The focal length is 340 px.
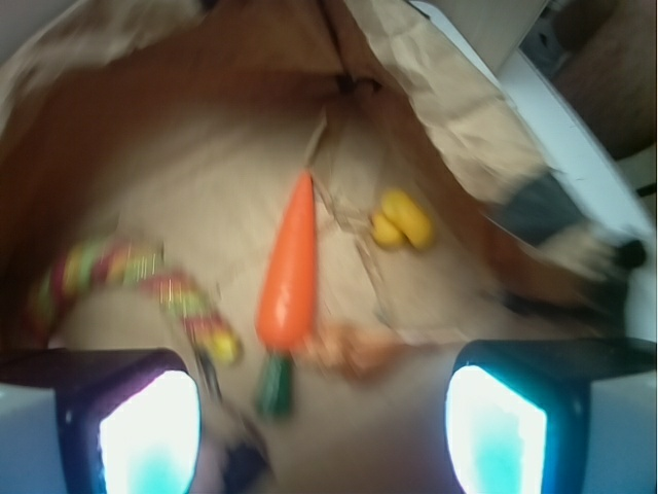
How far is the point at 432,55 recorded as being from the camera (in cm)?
10.5

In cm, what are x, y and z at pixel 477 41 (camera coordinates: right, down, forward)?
(10.8, -13.7, 21.1)

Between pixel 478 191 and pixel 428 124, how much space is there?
0.092ft

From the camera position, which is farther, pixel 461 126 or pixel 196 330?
pixel 196 330

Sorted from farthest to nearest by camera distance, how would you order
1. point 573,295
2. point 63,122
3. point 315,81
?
point 315,81
point 63,122
point 573,295

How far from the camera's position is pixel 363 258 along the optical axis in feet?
0.631

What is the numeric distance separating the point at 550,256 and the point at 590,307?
17 millimetres

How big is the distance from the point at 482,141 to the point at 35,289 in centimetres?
22.5

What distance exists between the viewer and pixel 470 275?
0.603 ft

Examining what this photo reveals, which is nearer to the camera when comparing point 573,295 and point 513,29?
point 573,295

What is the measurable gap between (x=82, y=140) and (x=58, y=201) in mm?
39

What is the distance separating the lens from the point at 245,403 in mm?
175

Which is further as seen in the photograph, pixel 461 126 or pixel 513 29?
pixel 513 29

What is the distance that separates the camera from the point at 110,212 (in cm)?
19.5

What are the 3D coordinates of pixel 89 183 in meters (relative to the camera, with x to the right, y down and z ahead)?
(-0.129, -0.039, 0.190)

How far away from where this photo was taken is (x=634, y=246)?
0.078 metres

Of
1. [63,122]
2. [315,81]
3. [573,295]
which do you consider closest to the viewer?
[573,295]

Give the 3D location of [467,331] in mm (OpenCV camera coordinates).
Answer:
(82, 42, 177)

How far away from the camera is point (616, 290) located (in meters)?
0.081

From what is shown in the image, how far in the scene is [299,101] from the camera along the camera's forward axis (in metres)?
0.204

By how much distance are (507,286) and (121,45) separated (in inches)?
8.44

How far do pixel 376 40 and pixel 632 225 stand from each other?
0.700 feet

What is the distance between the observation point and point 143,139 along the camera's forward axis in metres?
0.194
